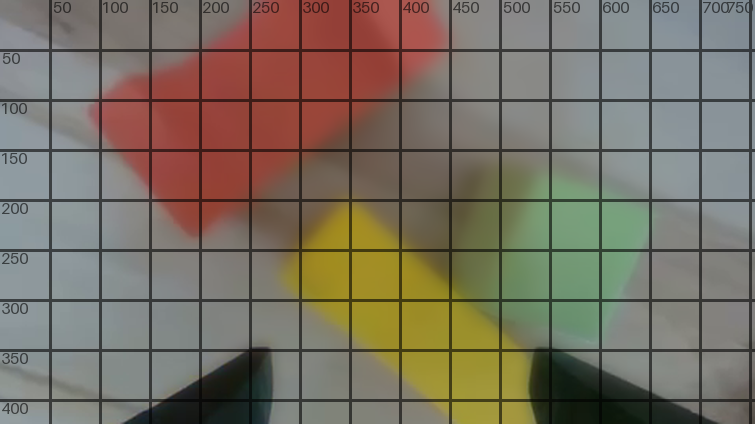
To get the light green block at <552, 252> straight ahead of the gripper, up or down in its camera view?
up
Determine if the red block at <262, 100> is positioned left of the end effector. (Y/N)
Y
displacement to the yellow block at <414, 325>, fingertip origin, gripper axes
right by 0.2 centimeters, up by 0.7 centimeters, forward by 0.8 centimeters
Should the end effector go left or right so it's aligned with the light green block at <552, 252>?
right
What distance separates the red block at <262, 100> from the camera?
9.5 centimeters
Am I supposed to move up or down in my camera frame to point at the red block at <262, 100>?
up
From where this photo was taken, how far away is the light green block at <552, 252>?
10.0 centimeters
